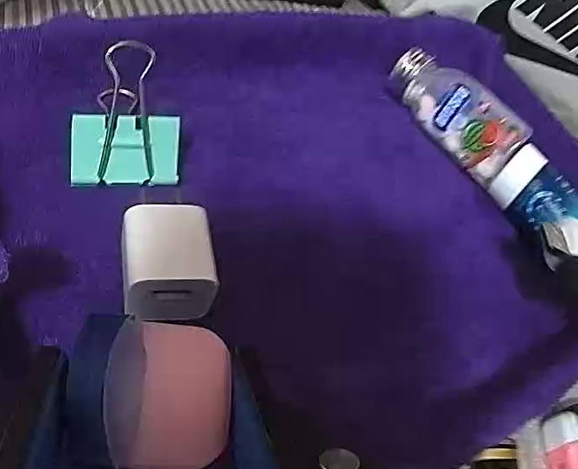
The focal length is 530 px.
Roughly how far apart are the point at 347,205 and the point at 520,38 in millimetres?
214

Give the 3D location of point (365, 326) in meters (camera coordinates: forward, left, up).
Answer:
(0.196, -0.030, -0.034)

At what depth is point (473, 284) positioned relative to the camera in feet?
0.750

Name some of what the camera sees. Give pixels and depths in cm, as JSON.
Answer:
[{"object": "white charger", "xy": [166, 270], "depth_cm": 15.2}, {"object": "pink block", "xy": [174, 397], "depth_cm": 10.5}, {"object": "purple towel", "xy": [327, 249], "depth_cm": 21.1}, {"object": "green binder clip", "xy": [123, 148], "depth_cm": 18.9}]

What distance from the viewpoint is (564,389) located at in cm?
21.0

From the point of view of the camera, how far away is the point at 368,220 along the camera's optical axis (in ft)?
0.751

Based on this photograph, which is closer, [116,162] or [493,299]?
[116,162]

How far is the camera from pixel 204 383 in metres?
0.110

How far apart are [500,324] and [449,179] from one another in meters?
0.082

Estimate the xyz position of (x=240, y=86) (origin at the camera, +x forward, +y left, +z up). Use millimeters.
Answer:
(251, 22, 72)

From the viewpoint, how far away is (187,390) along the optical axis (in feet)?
0.351

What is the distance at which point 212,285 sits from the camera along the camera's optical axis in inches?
6.20

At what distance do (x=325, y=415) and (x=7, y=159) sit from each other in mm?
150

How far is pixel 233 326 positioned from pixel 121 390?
7.6 centimetres

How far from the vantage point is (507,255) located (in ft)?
0.818

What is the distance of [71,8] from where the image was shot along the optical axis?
0.870ft

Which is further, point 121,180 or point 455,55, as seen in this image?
point 455,55

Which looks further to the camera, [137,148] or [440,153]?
[440,153]
